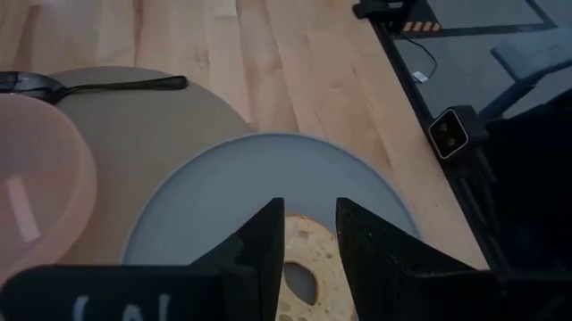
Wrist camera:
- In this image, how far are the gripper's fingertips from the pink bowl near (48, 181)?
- about 11.7 inches
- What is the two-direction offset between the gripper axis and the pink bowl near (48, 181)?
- left: 9.7 inches and down: 2.3 inches
